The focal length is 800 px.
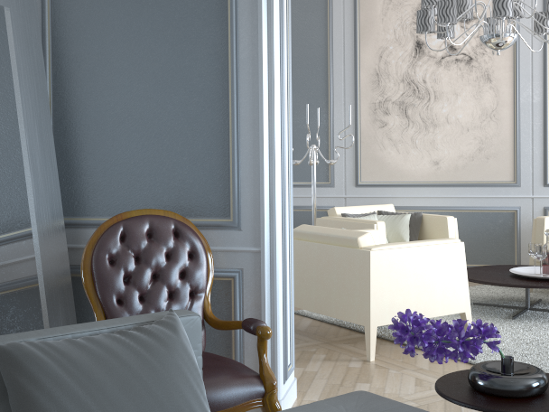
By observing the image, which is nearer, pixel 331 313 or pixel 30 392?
pixel 30 392

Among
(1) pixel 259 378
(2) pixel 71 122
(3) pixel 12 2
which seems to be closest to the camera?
(1) pixel 259 378

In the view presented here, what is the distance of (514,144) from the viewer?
638cm

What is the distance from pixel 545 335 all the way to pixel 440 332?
2594mm

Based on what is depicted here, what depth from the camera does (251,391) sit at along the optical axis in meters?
2.62

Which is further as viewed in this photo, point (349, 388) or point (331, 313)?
point (331, 313)

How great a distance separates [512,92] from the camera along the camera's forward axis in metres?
6.34

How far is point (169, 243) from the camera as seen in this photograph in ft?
9.60

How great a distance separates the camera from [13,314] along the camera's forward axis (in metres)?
2.72

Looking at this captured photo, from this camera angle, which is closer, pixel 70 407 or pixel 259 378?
pixel 70 407

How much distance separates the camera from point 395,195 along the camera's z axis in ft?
21.6

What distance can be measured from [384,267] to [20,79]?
6.66ft

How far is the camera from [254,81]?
3.04 m

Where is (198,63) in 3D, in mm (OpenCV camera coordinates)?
(-296, -552, 3080)

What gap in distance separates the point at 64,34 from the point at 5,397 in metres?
1.98

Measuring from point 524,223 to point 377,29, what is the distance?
6.36ft

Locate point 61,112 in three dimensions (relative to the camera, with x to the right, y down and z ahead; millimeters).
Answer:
(-863, -379, 3206)

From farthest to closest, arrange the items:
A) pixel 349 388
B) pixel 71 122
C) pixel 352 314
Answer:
pixel 352 314
pixel 349 388
pixel 71 122

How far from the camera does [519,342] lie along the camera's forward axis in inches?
170

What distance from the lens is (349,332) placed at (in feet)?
15.2

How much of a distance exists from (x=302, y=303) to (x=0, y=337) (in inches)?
118

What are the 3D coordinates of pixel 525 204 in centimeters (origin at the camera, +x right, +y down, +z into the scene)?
(198, -1, 638)

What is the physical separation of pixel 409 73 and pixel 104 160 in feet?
12.7
